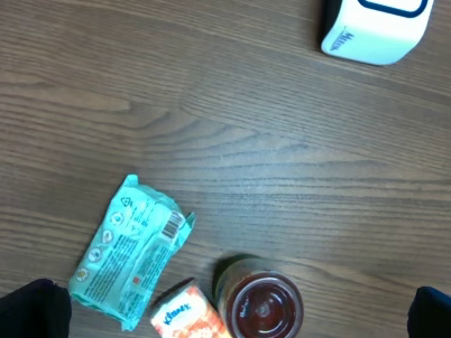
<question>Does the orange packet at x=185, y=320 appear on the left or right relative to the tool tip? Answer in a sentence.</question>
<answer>Measured against the claw, the orange packet at x=185, y=320 lies left.</answer>
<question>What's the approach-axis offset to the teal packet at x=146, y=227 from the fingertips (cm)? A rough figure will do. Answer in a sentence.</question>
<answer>The approach depth from the fingertips to the teal packet at x=146, y=227 is about 21 cm.</answer>
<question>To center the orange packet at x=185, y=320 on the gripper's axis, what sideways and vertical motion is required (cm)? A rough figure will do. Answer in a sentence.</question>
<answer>The sideways and vertical offset from the gripper's axis to the orange packet at x=185, y=320 is 4 cm left and 19 cm down.</answer>
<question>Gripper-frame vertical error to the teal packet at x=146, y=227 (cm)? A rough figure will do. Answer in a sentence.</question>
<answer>The up/down move of the end effector in its own frame that lines it up with the teal packet at x=146, y=227 is 12 cm down.</answer>
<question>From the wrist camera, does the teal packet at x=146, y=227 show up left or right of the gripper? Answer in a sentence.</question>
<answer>To reach the teal packet at x=146, y=227, the hand has to go left.</answer>
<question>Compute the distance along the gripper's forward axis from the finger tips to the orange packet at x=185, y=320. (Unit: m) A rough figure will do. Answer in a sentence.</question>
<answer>To be level with the orange packet at x=185, y=320, the gripper must still advance 0.17 m.</answer>
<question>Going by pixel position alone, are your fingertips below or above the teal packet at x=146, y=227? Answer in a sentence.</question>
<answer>In the camera image, the fingertips are below the teal packet at x=146, y=227.</answer>
